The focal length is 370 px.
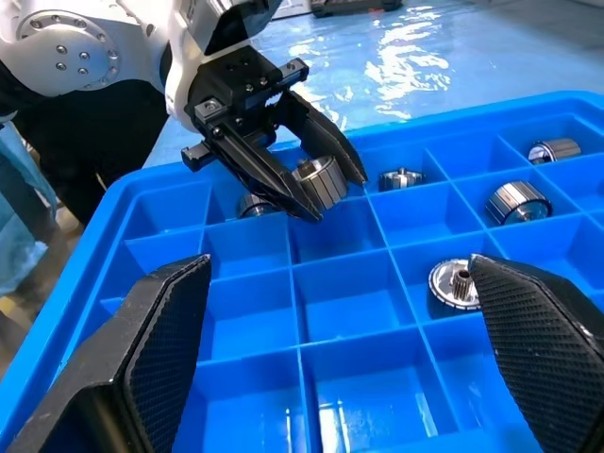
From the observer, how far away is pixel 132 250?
237 mm

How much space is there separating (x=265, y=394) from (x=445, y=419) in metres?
0.080

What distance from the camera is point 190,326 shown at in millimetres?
83

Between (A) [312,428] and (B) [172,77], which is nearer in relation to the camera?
(A) [312,428]

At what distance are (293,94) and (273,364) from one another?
5.95 inches

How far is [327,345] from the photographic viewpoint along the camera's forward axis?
16.4cm

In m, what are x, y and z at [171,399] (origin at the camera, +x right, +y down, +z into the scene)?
(-0.024, 0.033, 0.071)

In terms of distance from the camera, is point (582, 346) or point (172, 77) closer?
point (582, 346)

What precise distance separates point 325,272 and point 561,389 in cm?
14.0

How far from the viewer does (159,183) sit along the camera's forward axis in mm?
263

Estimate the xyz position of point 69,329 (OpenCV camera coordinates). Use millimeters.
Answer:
(-108, 50, 177)

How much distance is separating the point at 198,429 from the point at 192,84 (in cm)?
17.2

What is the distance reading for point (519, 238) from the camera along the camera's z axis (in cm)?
20.3

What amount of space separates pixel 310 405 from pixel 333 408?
2.0 centimetres

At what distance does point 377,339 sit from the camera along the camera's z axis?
0.164 m

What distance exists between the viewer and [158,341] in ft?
0.221

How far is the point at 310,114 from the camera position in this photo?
21.9 cm

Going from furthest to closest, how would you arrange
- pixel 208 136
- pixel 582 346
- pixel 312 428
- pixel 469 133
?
pixel 469 133 > pixel 208 136 > pixel 312 428 > pixel 582 346

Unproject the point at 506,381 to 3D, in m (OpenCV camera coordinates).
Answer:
(0.048, 0.036, 0.084)

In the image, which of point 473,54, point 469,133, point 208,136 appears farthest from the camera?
point 473,54

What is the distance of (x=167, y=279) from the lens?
0.253 ft

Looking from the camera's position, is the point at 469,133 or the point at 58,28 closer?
the point at 58,28

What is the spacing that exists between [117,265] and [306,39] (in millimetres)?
582
